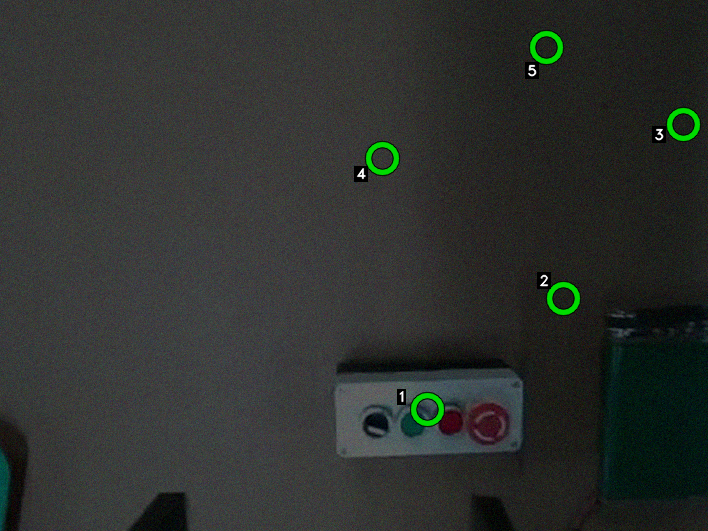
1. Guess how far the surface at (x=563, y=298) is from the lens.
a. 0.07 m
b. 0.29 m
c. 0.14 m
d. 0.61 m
d
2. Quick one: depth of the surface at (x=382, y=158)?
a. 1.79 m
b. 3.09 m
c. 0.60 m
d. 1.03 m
c
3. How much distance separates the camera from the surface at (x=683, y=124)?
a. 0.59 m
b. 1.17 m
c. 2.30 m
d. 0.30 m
a
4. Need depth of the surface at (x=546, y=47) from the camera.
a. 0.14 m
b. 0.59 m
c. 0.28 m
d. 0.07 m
b
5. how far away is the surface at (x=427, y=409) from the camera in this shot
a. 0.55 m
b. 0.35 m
a
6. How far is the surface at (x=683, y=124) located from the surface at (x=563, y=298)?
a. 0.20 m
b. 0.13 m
a
